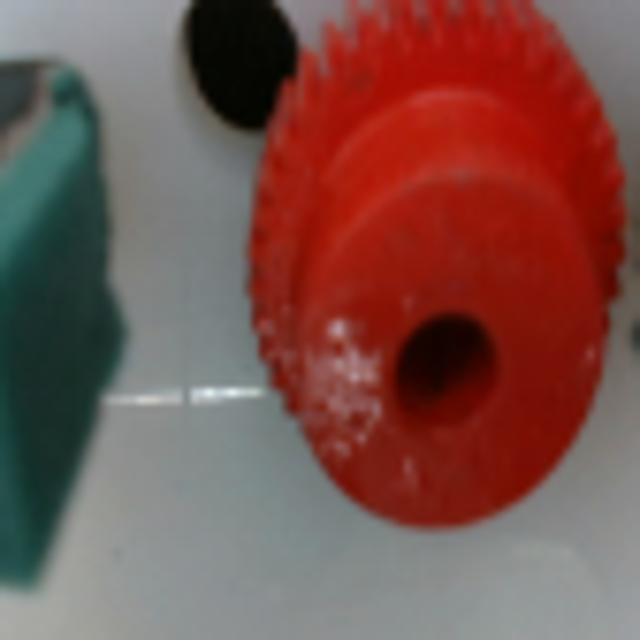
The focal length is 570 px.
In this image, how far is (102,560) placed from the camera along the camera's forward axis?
37.3 centimetres

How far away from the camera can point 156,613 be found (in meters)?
0.384

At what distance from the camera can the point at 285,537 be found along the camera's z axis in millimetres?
373

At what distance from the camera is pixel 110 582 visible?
37.5cm

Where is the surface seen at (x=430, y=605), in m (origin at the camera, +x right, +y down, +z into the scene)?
(0.079, 0.207, 0.384)

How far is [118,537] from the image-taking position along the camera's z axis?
0.371m

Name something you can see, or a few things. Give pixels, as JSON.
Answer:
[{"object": "red gear", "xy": [438, 247]}]

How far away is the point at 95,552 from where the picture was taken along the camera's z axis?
372mm

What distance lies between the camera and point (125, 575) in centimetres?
37.6

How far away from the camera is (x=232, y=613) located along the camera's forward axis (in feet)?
1.260

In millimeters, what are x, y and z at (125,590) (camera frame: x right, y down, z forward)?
(-143, 195, 378)
